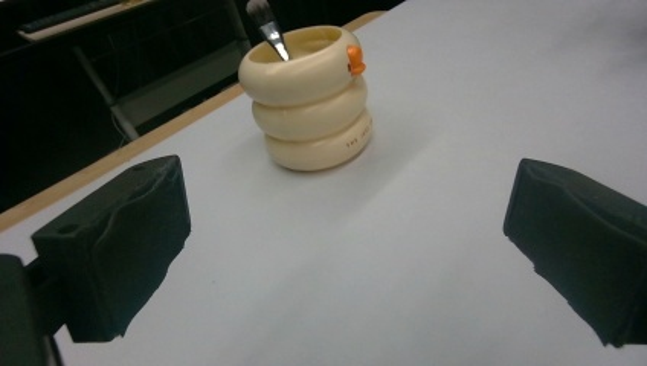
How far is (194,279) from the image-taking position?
23.0cm

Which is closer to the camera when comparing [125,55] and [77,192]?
[77,192]

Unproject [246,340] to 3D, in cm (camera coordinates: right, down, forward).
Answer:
(-4.4, 9.0, 18.7)

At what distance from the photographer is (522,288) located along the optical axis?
17.7cm

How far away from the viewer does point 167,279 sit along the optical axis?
9.28 inches

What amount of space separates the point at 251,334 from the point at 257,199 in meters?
0.122

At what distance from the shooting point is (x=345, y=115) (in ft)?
0.869

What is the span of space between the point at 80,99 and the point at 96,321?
1.667 metres

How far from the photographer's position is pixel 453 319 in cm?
17.3

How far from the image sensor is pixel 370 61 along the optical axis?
46.9cm

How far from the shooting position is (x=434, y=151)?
0.283 meters

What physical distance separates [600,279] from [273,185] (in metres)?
0.252

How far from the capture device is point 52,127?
1.329 metres

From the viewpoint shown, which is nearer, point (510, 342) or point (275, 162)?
point (510, 342)

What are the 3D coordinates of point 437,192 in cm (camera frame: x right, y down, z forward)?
(8.4, 0.7, 24.5)

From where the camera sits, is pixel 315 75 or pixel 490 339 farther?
pixel 315 75

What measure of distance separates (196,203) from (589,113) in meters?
0.349
